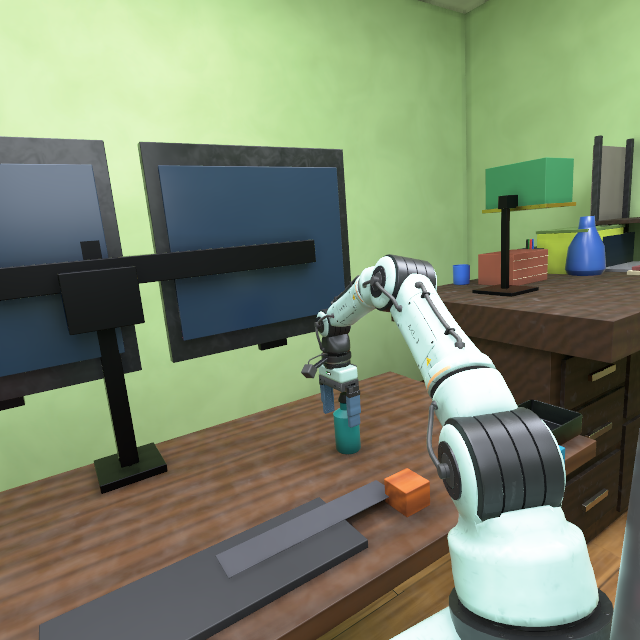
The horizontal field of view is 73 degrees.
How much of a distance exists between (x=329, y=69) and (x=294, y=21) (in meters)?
0.308

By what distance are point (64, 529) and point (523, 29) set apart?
3475 millimetres

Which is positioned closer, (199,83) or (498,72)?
(199,83)

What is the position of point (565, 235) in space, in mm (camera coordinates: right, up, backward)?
(1185, 408, -2083)

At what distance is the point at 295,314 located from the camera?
3.887 feet

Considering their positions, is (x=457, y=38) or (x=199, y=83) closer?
(x=199, y=83)

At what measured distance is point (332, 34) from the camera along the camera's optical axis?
2.545m

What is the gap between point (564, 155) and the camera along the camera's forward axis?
2.687m

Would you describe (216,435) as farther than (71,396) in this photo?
No

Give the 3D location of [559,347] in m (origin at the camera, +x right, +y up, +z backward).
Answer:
(0.726, -0.083, -1.308)

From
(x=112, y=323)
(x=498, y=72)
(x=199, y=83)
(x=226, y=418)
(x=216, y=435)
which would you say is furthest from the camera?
(x=498, y=72)

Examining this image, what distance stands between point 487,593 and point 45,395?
2132 millimetres

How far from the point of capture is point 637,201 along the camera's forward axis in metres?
2.405

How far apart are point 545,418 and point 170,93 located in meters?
2.141

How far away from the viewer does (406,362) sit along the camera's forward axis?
321.7cm

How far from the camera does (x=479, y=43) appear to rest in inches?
119.40

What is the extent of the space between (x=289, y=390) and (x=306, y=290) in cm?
159.9

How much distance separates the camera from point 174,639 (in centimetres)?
55.6

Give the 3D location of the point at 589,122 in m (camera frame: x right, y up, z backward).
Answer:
(1.585, 1.161, -2.538)

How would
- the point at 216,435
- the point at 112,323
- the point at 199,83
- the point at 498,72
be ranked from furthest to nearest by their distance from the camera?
the point at 498,72 → the point at 199,83 → the point at 216,435 → the point at 112,323

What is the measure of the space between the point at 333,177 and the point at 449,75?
2487 mm

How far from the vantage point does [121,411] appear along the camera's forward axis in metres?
0.973

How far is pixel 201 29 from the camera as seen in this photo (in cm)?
215.2
